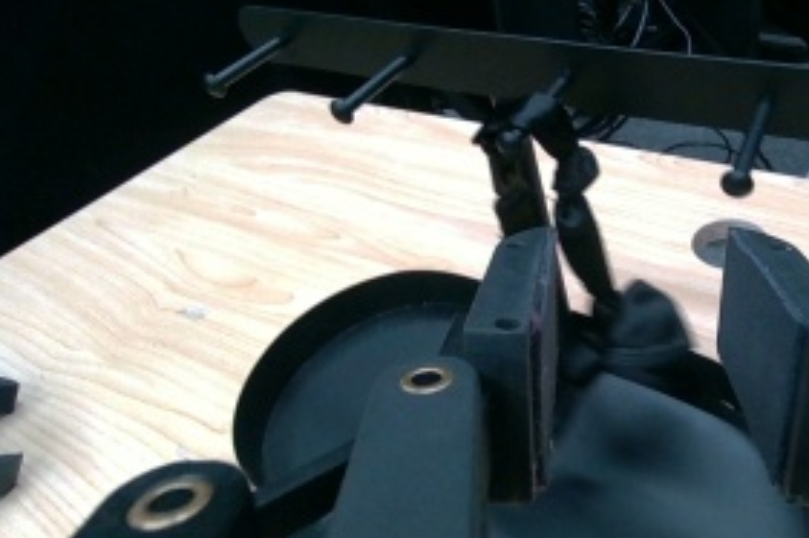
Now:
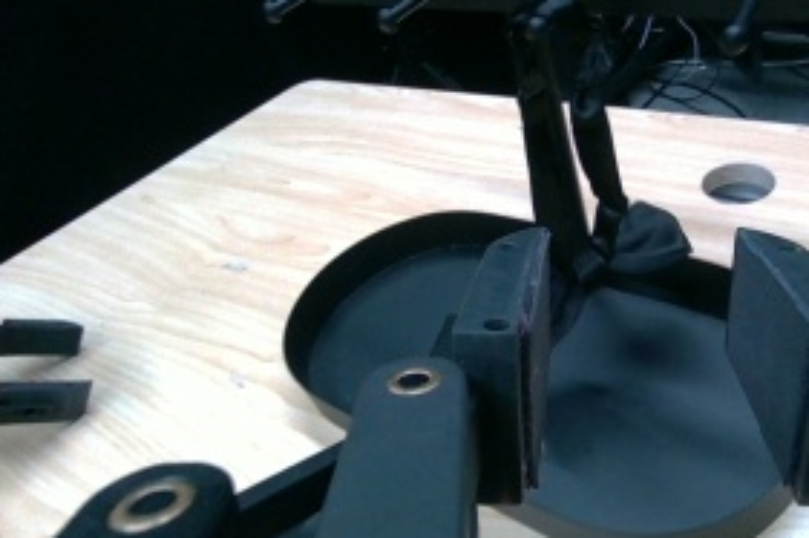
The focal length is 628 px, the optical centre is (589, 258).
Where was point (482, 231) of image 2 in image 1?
[456, 290]
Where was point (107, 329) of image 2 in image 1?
[48, 382]
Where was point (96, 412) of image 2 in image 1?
[27, 486]
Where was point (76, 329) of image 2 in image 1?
[12, 386]
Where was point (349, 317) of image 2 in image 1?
[310, 384]
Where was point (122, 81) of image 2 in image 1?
[89, 72]
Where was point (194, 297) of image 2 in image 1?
[144, 348]
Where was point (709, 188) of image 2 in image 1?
[700, 245]
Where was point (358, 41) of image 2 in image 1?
hidden
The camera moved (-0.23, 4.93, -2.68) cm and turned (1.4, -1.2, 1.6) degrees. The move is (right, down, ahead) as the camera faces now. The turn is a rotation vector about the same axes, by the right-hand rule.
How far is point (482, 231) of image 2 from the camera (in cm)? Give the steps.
In image 1: (456, 290)
Lens distortion: small
With the camera's turn undone = (456, 290) rotated by (-1.4, 1.2, -1.6) degrees = (471, 309)
Parallax in y = 309 - 231 = 78 px
Pixels from centre = 309 - 258 = 51 px
Depth = (focal length · move down - pixels from centre · move ahead) / parallax = (628 · 4.93 - 51 · (-2.68)) / 78 = (3096.04 - (-136.68)) / 78 = 3232.72 / 78 = 41.4 cm
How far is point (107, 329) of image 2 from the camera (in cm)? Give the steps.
In image 1: (48, 382)
Lens distortion: small
With the camera's turn undone = (48, 382) rotated by (-1.4, 1.2, -1.6) degrees = (72, 410)
Parallax in y = 410 - 329 = 81 px
Pixels from centre = 410 - 258 = 152 px
Depth = (focal length · move down - pixels from centre · move ahead) / parallax = (628 · 4.93 - 152 · (-2.68)) / 81 = (3096.04 - (-407.36)) / 81 = 3503.4 / 81 = 43.3 cm
